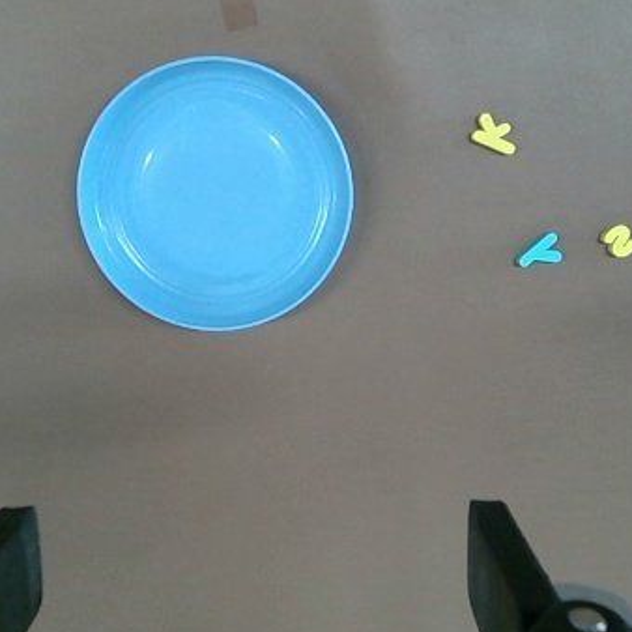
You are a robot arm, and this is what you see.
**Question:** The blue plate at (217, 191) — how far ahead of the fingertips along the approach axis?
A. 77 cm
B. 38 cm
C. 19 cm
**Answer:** B

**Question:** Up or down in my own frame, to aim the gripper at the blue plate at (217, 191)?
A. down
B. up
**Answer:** B

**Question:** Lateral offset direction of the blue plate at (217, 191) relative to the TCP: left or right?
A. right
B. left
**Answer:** B

